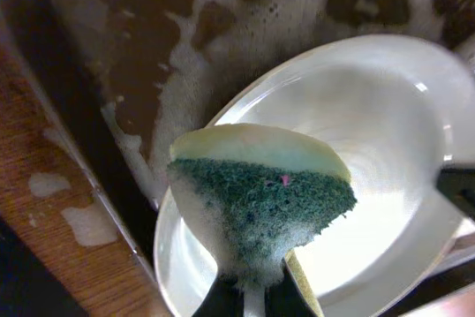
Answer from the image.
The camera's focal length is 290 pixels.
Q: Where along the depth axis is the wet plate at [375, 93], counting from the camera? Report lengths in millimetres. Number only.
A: 146
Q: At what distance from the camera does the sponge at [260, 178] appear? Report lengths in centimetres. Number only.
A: 7.7
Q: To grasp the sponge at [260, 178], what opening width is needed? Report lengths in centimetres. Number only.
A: 4.8
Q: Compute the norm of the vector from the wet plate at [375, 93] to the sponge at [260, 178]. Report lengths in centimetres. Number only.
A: 9.9
